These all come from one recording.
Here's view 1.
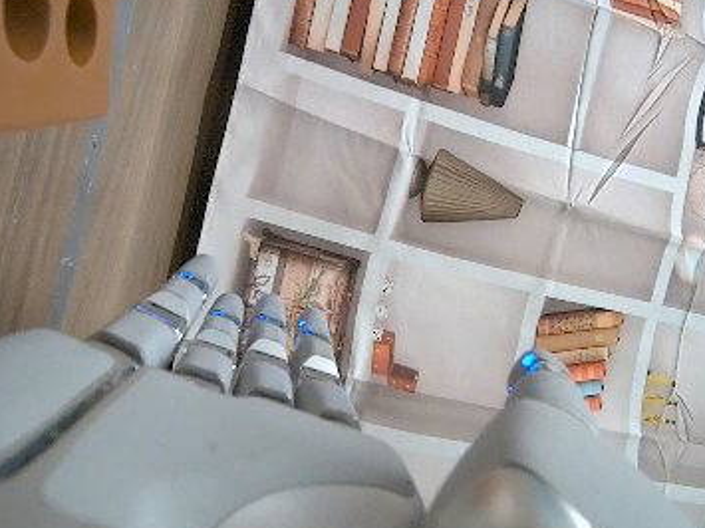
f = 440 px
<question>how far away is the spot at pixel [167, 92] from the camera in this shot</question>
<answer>About 34.7 cm from the camera.</answer>
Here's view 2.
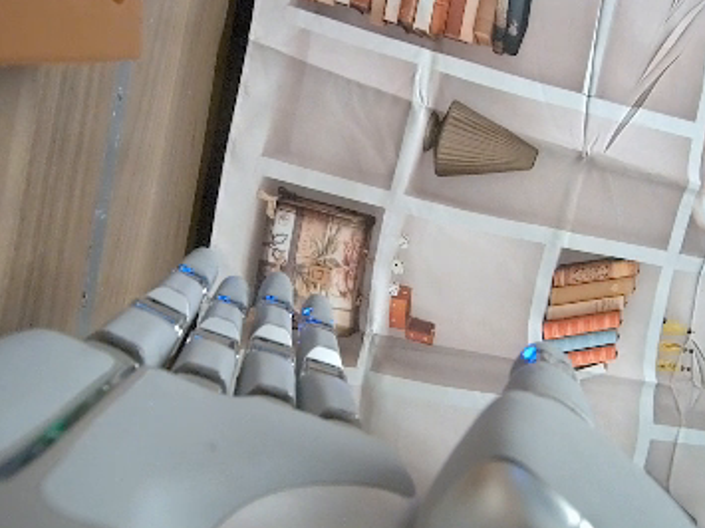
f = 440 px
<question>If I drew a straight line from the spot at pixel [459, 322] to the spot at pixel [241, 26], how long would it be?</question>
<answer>Close to 38.0 cm.</answer>
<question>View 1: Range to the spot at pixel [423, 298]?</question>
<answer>Somewhere near 50.2 cm.</answer>
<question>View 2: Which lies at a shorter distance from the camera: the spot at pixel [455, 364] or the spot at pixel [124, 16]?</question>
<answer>Closer: the spot at pixel [124, 16]</answer>
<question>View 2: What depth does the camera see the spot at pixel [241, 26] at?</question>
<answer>Approximately 47.2 cm.</answer>
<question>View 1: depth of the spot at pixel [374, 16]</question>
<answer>It's about 49.6 cm away.</answer>
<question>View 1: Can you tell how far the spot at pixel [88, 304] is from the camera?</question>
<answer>Depth: 27.8 cm.</answer>
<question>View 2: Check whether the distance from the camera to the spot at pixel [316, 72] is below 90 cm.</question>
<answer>Yes</answer>
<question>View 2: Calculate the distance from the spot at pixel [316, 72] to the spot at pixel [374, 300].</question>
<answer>Roughly 23.2 cm in a straight line.</answer>
